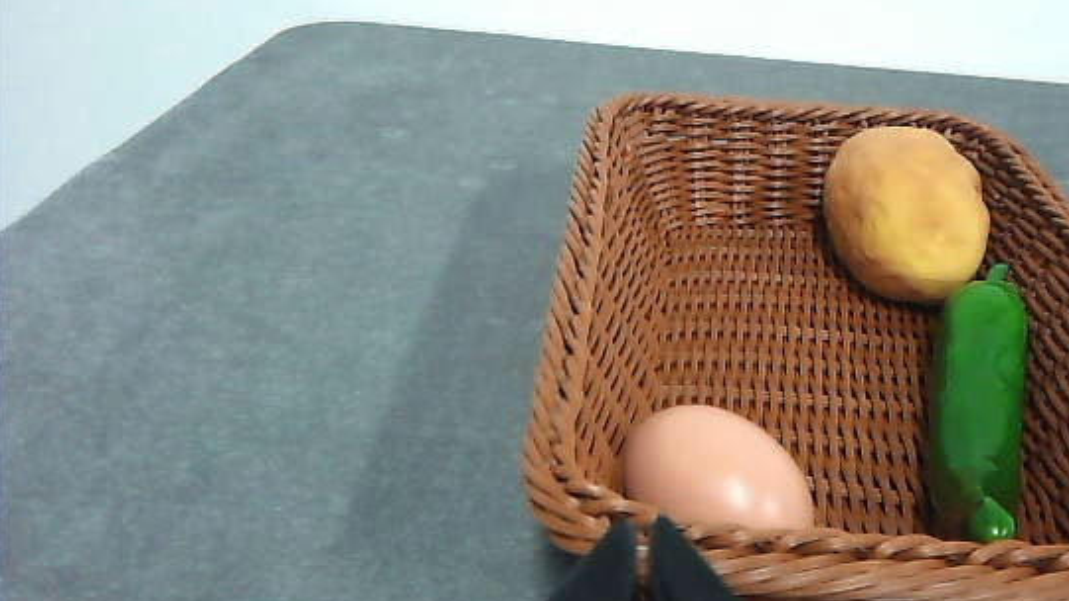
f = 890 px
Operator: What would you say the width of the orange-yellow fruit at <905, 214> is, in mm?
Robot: 67
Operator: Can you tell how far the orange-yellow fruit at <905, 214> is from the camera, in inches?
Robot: 13.9
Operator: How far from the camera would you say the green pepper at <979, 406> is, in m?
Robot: 0.287
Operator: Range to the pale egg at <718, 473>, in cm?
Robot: 23.4
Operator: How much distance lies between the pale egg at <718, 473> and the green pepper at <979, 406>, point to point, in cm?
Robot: 10.3
